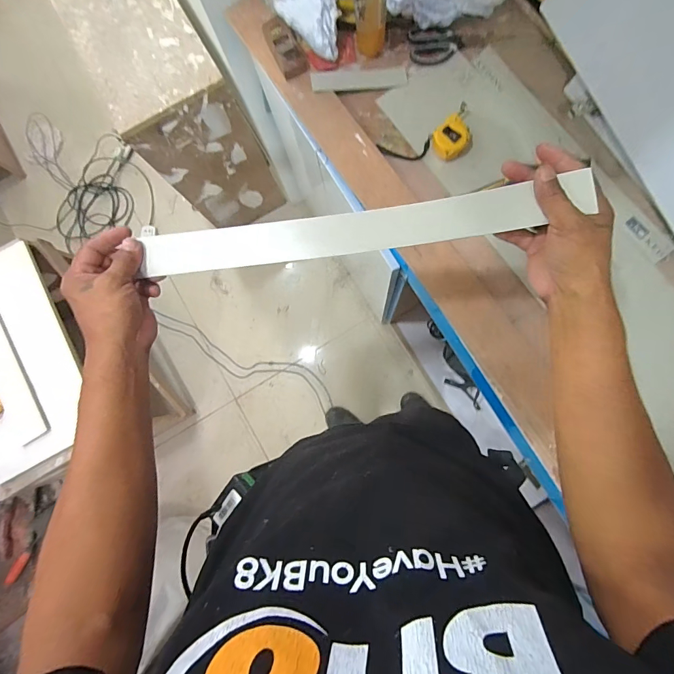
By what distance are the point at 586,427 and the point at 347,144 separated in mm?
577

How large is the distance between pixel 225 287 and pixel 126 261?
1140 mm

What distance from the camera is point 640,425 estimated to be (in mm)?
316

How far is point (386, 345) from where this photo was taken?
1449mm

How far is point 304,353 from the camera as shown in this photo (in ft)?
4.903

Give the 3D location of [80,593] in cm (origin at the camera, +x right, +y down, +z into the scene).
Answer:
(-21.0, 21.0, 32.7)

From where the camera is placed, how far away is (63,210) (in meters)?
1.607

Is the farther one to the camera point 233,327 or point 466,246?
point 233,327

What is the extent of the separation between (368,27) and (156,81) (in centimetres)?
57.0

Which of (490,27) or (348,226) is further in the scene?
(490,27)

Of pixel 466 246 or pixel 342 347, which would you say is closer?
pixel 466 246

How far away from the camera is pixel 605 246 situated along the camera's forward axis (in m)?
0.332

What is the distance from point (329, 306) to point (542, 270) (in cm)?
115.7

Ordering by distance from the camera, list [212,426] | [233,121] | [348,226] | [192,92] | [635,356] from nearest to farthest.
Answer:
[348,226]
[635,356]
[192,92]
[233,121]
[212,426]

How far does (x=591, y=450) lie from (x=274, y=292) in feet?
4.297

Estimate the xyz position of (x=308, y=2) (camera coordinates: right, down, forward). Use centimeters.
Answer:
(-5.2, -61.5, 67.2)

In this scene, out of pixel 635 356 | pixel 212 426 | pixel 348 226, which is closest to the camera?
pixel 348 226

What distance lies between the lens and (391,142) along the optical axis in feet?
2.260

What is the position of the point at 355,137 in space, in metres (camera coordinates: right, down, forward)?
(0.033, -0.363, 0.673)

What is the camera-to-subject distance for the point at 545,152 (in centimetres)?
35.6

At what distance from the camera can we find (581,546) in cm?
33.5

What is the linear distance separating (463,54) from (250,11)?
429mm

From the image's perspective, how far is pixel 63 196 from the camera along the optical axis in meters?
1.616
